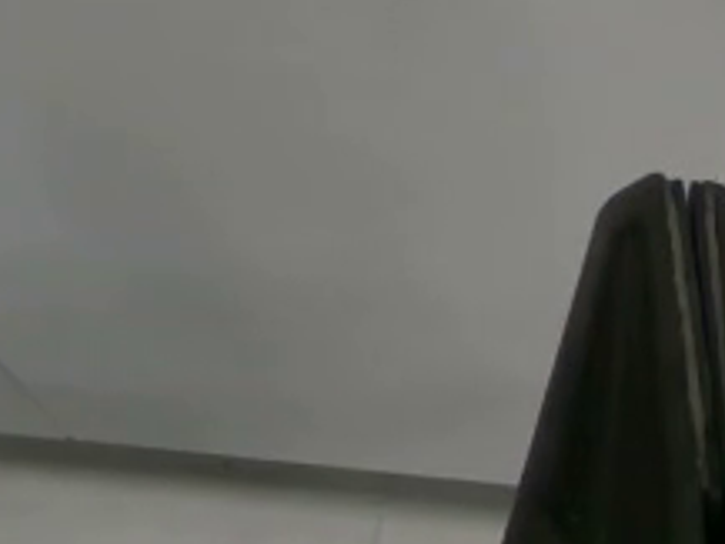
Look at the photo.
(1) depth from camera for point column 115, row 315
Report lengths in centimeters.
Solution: about 61.3 centimeters
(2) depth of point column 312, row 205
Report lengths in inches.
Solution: about 19.0 inches
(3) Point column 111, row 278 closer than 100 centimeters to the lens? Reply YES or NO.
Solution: YES
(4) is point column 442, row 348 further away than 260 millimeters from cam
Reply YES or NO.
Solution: YES
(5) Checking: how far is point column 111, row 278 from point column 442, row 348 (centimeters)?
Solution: about 16.7 centimeters
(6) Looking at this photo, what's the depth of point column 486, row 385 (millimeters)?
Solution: about 611 millimeters
